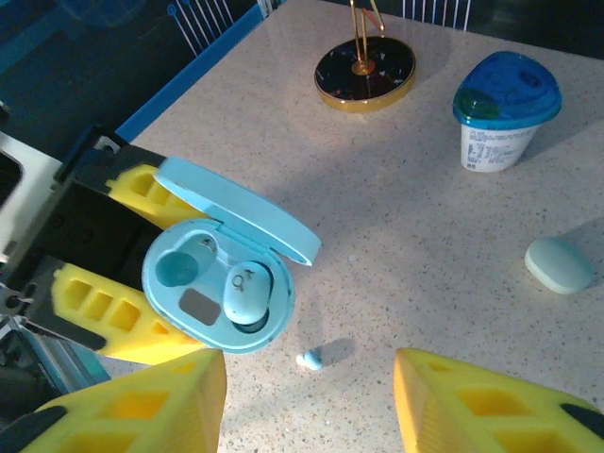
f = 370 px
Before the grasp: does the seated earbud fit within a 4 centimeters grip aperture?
Yes.
